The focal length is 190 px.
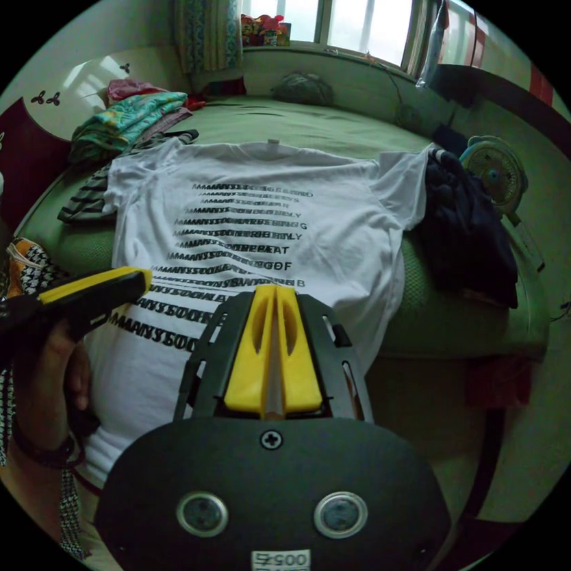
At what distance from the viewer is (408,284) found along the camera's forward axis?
0.973 ft

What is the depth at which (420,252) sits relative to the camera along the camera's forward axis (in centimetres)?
31.7

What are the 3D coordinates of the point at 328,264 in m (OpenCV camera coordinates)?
(0.069, -0.034, 0.302)

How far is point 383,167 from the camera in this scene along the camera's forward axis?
0.419 metres

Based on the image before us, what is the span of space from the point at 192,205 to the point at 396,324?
1.521 ft

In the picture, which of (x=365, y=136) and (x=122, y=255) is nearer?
(x=122, y=255)

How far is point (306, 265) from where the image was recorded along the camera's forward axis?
0.301m

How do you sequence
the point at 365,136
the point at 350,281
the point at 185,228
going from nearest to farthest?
the point at 350,281
the point at 185,228
the point at 365,136

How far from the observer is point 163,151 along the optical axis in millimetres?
399

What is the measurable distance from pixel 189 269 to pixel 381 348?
0.379 m

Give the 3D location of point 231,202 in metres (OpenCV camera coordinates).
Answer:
(-0.108, -0.171, 0.366)

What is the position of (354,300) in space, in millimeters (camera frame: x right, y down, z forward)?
(101, 21, 273)

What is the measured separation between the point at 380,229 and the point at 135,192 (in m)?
0.551

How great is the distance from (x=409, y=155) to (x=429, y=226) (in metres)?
0.249

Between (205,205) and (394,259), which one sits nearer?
(394,259)

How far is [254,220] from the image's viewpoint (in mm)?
342

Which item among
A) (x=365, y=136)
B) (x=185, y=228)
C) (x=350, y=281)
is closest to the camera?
(x=350, y=281)

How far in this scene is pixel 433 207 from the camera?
0.271 metres

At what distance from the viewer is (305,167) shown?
1.467ft

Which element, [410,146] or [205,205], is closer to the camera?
[205,205]

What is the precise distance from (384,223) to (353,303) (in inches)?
7.72

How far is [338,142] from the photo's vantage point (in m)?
0.571

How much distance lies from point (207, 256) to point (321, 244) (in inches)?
7.47
